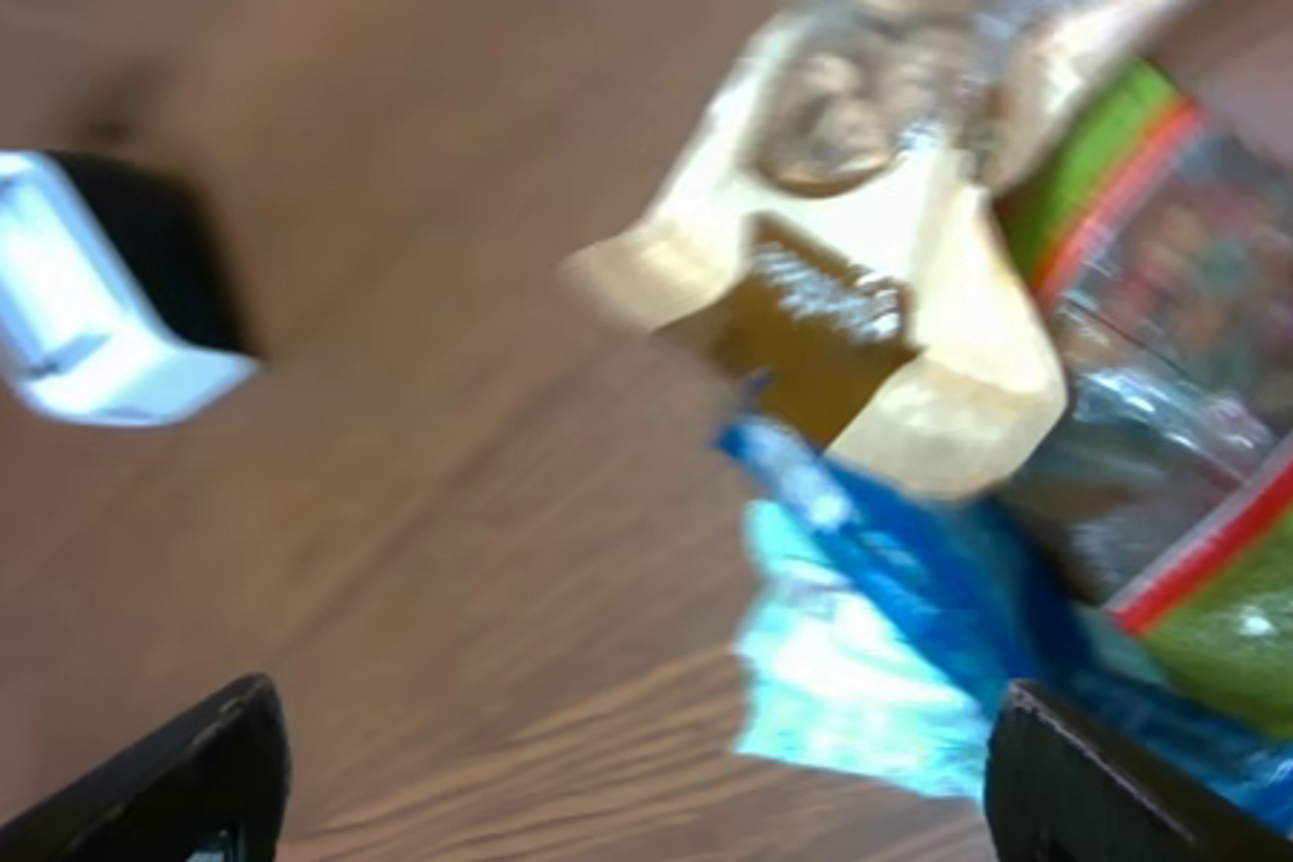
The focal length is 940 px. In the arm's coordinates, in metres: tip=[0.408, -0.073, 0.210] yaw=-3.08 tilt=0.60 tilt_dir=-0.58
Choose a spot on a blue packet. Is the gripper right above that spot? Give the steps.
Blue packet: pixel (938, 561)
Going straight down, the gripper lands at: (953, 472)
Gap right in the picture ≈ -0.001 m
Gap up in the picture ≈ -0.023 m
Picture right, in the arm's axes = (cos(yaw), sin(yaw)) = (cos(-3.08), sin(-3.08)) = (-0.998, -0.062)
Picture up, in the arm's axes = (-sin(yaw), cos(yaw)) = (0.062, -0.998)
Move = gap right × picture right + gap up × picture up = -0.001 × (-0.998, -0.062) + (-0.023) × (0.062, -0.998) = (0.000, 0.023) m
Target = tip + move = (0.408, -0.073) + (0.000, 0.023) = (0.408, -0.050) m
Distance to move = √(0.000² + 0.023²) = 0.023 m
Lined up (within 0.02 m)? 0.023 ≥ 0.02, so no
